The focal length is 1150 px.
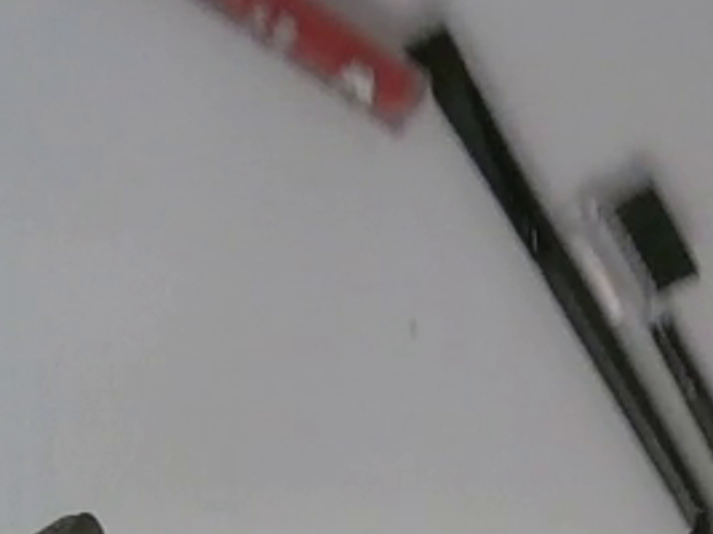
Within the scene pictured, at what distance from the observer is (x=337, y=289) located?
0.231 m

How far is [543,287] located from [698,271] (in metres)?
0.032

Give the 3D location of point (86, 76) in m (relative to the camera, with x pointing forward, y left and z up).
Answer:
(0.218, 0.049, 0.034)

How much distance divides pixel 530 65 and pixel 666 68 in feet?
0.089

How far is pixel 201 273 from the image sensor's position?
0.749 ft

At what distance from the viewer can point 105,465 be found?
23.6 cm

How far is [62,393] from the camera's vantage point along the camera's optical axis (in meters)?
0.232

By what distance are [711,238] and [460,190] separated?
0.177 ft

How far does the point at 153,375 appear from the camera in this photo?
23.3 centimetres

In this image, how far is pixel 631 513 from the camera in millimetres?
250

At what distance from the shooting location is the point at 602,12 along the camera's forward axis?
22.3cm

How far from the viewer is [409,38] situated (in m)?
0.220

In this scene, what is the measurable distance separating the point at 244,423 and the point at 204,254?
3.6 cm

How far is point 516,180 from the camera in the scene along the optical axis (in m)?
0.225

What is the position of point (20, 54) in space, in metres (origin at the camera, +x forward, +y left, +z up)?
(0.216, 0.060, 0.038)

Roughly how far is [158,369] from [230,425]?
1.9cm

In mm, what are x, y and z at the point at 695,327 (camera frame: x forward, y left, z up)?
(240, -72, -13)

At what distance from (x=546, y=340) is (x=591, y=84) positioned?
0.171 feet
